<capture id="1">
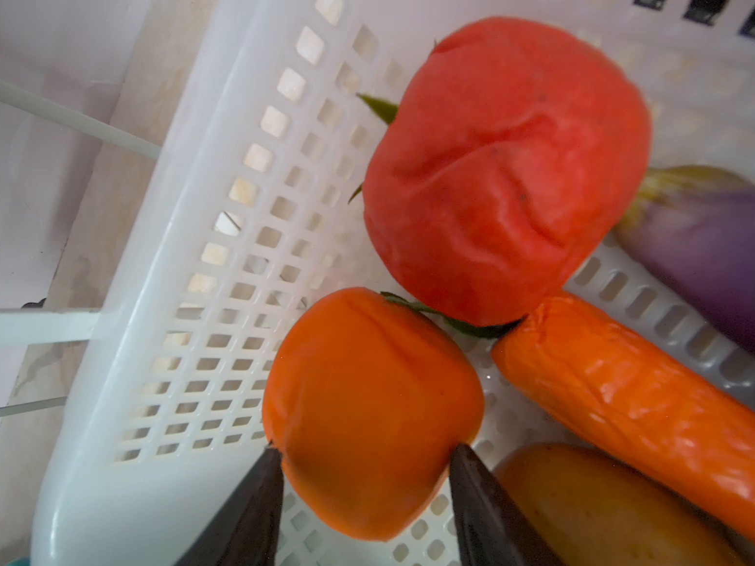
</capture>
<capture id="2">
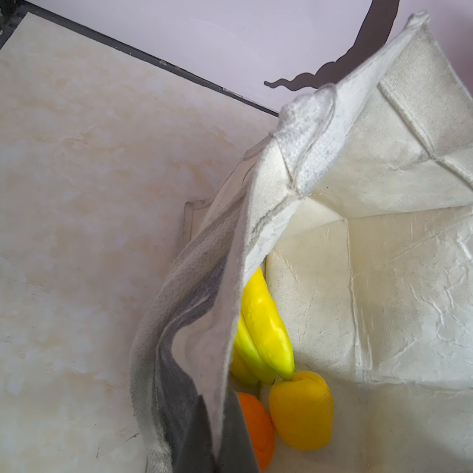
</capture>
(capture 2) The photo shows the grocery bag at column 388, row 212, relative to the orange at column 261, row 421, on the right.
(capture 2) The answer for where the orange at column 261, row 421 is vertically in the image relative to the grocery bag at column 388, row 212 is down.
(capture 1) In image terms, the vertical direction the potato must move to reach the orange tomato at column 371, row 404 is up.
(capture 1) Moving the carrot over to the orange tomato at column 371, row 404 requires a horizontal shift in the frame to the left.
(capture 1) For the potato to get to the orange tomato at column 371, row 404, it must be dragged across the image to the left.
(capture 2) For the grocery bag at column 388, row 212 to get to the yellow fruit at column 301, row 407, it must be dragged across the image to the left.
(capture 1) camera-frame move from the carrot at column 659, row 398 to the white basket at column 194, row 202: 120 mm to the left, 47 mm up and 10 mm forward
